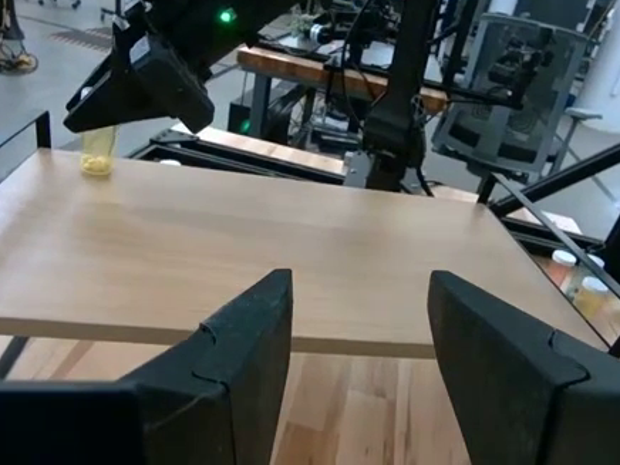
Which way does the shelf board at (x=83, y=216) travel if it's shoved outward, away from the photo's middle, left or right?
Left.

Judging by the camera image, is 'the gripper is not to the left of the yellow medicine bottle at (x=95, y=159)' false or true?
True.

